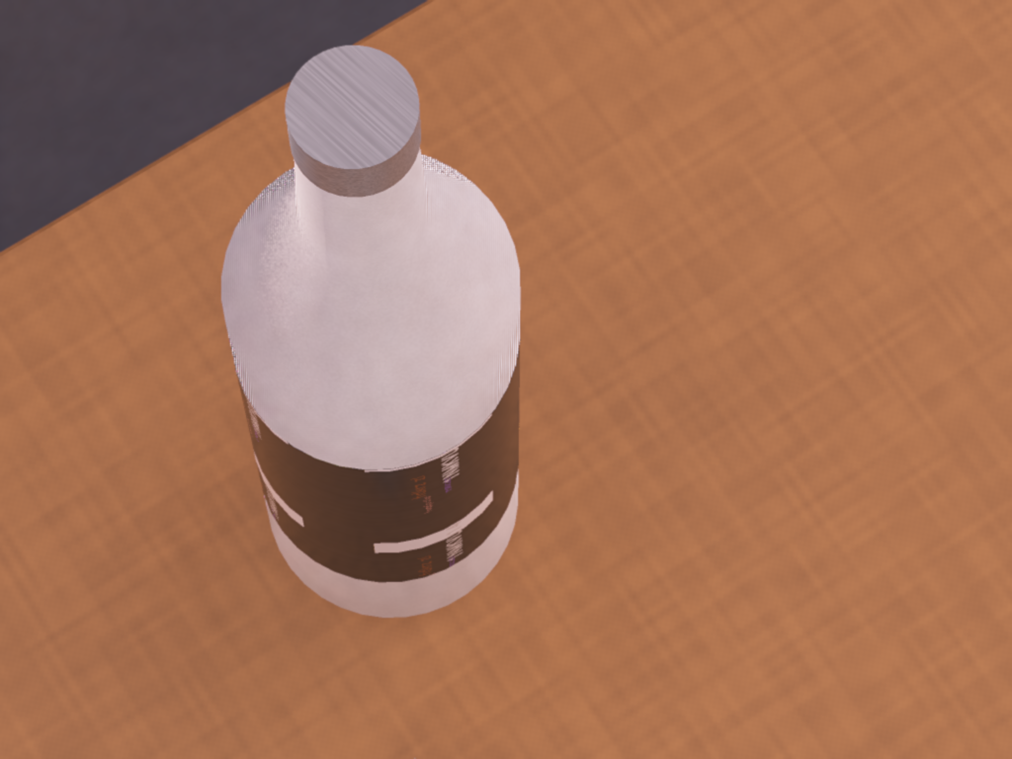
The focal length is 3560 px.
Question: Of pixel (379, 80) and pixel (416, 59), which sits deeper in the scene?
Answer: pixel (416, 59)

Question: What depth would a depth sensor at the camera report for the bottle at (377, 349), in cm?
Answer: 86.9

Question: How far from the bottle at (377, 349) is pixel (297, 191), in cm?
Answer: 5.7

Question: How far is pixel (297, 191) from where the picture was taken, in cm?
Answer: 82.9

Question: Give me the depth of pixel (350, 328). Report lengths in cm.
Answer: 86.4

